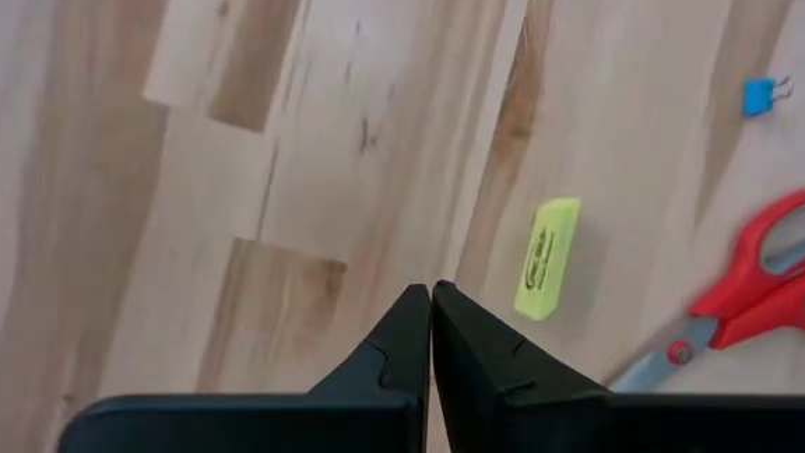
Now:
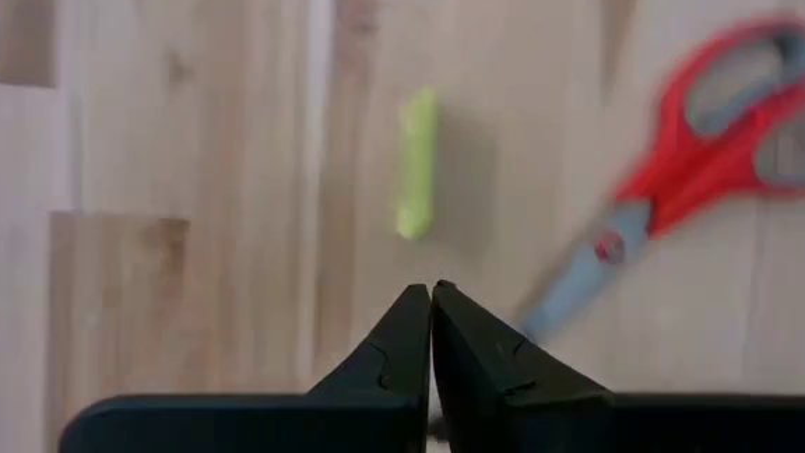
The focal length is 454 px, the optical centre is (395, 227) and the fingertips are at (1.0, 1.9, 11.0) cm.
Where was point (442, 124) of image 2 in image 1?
[578, 218]
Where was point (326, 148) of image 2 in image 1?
[471, 224]
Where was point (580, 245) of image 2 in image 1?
[655, 344]
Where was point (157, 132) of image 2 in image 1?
[337, 187]
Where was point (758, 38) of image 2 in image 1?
out of view
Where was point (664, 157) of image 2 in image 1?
[734, 284]
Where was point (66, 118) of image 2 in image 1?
[265, 160]
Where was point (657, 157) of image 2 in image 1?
[727, 283]
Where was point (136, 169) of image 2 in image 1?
[312, 215]
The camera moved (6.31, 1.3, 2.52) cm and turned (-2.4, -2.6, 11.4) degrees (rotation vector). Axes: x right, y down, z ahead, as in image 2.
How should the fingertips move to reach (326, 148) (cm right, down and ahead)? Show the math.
Match in image 1: (471, 224)
Lens distortion: small
With the camera's turn undone = (471, 224) rotated by (2.4, 2.6, -11.4) degrees = (488, 188)
Parallax in x = 488 - 326 = 162 px
Pixels from centre = 488 - 395 = 93 px
Depth = (focal length × move right - pixels from centre × move ahead) / parallax = (454 × 6.31 - 93 × 2.52) / 162 = (2864.74 - 234.36) / 162 = 2630.38 / 162 = 16.2 cm
Right of the camera = (x - centre x) × depth / focal length = (326 - 395) × 16.2 / 454 = -2.5 cm
Down from the camera = (y - centre y) × depth / focal length = (148 - 227) × 16.2 / 454 = -2.8 cm
From the fingertips = (right, down, depth) - fingertips = (-2.5, -2.8, 16.2) - (1.0, 1.9, 11.0) = (-3.5, -4.7, 5.2) cm
Between the fingers? no
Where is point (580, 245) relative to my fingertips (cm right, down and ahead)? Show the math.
Match in image 1: (655, 344)
Lens distortion: small
With the camera's turn undone = (655, 344) rotated by (2.4, 2.6, -11.4) degrees = (698, 270)
Parallax in x = 698 - 580 = 118 px
Pixels from centre = 698 - 395 = 303 px
Depth = (focal length × move right - pixels from centre × move ahead) / parallax = (454 × 6.31 - 303 × 2.52) / 118 = (2864.74 - 763.56) / 118 = 2101.18 / 118 = 17.8 cm
Right of the camera = (x - centre x) × depth / focal length = (580 - 395) × 17.8 / 454 = 7.3 cm
Down from the camera = (y - centre y) × depth / focal length = (245 - 227) × 17.8 / 454 = 0.7 cm
From the fingertips = (right, down, depth) - fingertips = (7.3, 0.7, 17.8) - (1.0, 1.9, 11.0) = (6.3, -1.2, 6.8) cm
Between the fingers? no
